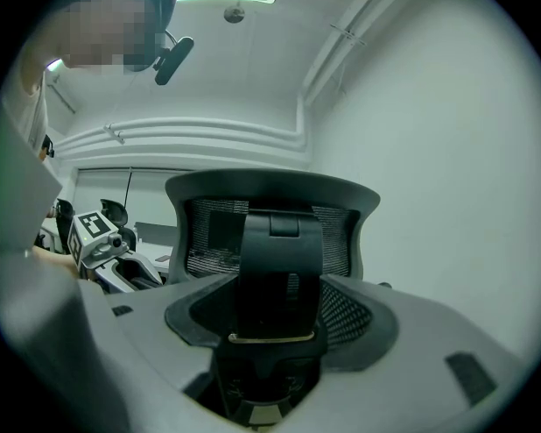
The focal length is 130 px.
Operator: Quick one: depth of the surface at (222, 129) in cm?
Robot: 118.6 centimetres
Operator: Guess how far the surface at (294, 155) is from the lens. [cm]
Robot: 161.2 centimetres
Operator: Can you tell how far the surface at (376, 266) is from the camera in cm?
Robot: 73.9 centimetres
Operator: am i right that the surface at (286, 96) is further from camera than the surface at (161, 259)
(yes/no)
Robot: yes
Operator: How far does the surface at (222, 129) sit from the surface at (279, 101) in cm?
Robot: 106.4 centimetres
